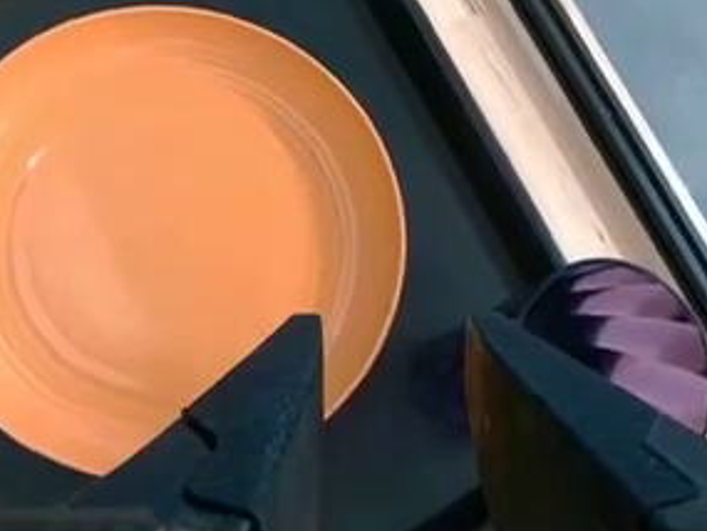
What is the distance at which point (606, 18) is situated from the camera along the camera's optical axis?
159.5 centimetres

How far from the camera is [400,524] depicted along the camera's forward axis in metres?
0.449

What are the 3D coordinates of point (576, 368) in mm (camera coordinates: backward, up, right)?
(-88, -11, 24)

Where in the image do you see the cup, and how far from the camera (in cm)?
(623, 343), 35.1 cm

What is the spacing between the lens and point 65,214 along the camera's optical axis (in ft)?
1.404

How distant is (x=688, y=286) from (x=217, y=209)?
30.0cm

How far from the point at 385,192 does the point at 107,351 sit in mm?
172

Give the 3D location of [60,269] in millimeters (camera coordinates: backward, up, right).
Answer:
(-422, -2, -155)

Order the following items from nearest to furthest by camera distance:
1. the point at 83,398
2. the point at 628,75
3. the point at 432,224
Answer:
the point at 83,398
the point at 432,224
the point at 628,75

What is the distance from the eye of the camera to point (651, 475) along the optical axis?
6.6cm

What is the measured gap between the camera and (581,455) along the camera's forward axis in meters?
0.072

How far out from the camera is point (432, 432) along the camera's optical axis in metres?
0.463

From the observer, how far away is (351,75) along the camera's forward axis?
492mm

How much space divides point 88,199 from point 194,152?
0.065 metres

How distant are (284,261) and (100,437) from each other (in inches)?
5.32

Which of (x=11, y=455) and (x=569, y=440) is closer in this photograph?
(x=569, y=440)

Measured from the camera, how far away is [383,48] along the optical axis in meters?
0.500

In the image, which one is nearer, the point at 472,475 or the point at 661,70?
the point at 472,475
